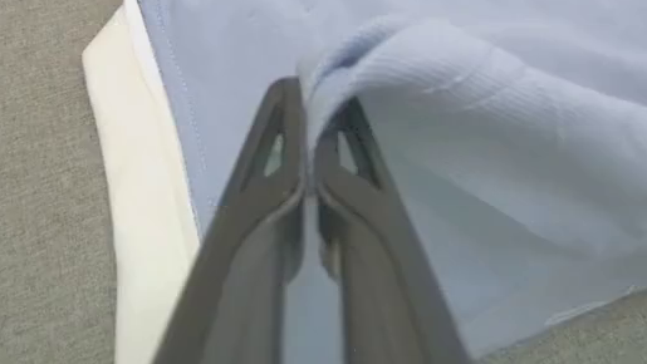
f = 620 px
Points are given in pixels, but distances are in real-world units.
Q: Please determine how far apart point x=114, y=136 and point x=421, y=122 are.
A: approx. 7.0in
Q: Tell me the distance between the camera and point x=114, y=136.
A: approx. 10.4in
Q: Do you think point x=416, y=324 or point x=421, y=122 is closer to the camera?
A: point x=416, y=324
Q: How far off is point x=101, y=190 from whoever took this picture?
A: approx. 10.1in
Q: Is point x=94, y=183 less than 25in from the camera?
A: yes
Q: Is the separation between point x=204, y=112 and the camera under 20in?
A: yes
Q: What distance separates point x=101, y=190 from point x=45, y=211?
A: approx. 0.9in
